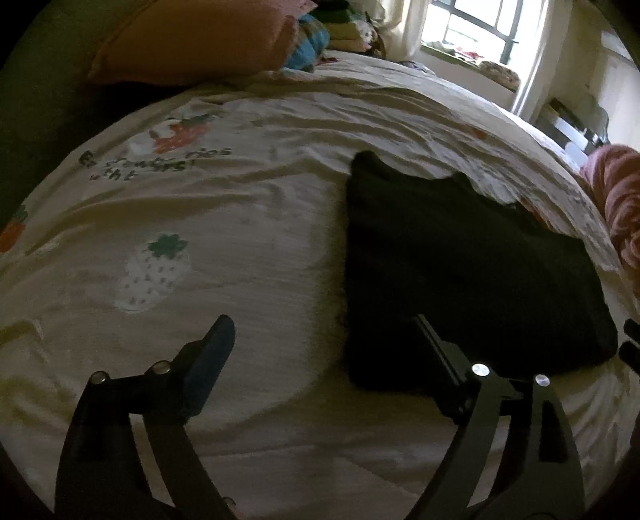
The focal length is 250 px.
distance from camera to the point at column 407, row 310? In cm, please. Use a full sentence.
The point at column 407, row 310 is at a depth of 14.4 cm.
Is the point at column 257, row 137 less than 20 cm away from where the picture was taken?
Nope
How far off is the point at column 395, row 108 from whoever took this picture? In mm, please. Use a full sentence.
The camera is separated from the point at column 395, row 108 by 422 mm.
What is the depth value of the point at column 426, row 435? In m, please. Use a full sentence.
The point at column 426, row 435 lies at roughly 0.107 m from the camera.
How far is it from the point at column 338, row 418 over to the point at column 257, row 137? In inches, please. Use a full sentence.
The vector from the point at column 338, row 418 to the point at column 257, row 137 has a length of 12.0 in.
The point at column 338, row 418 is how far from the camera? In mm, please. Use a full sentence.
The camera sees the point at column 338, row 418 at a depth of 114 mm.
